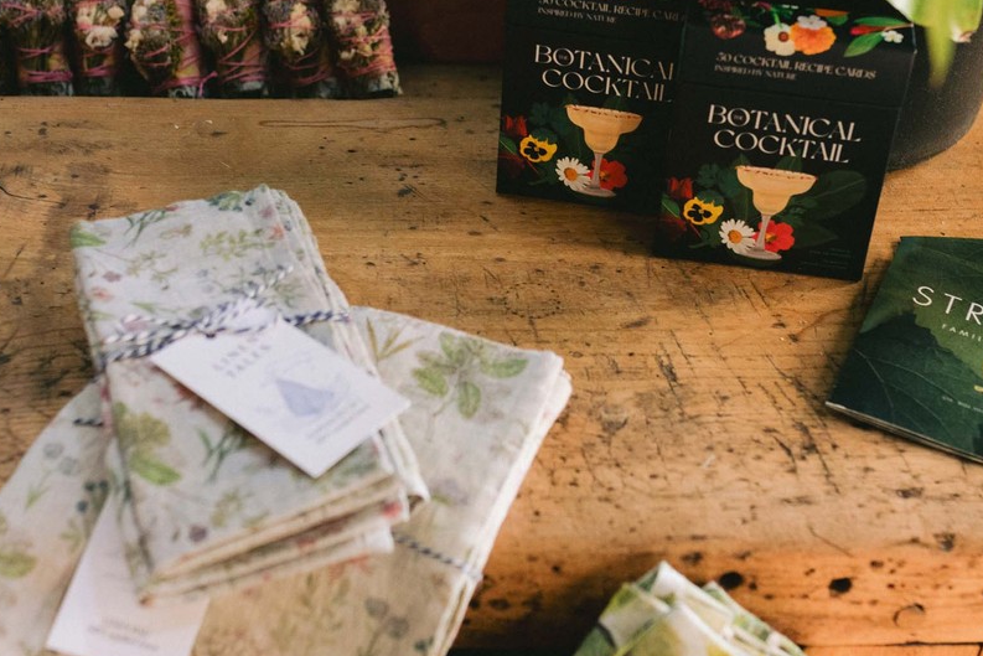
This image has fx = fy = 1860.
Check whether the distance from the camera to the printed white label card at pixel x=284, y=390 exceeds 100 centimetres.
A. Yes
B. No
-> B. No
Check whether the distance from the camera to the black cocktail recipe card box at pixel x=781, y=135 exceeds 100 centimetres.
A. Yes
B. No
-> B. No
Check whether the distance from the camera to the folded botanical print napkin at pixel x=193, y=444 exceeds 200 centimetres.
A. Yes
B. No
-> B. No
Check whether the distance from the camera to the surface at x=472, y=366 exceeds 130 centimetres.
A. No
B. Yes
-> A. No
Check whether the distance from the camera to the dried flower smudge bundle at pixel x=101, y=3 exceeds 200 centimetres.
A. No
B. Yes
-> A. No
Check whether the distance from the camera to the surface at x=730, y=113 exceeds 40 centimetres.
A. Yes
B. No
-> A. Yes
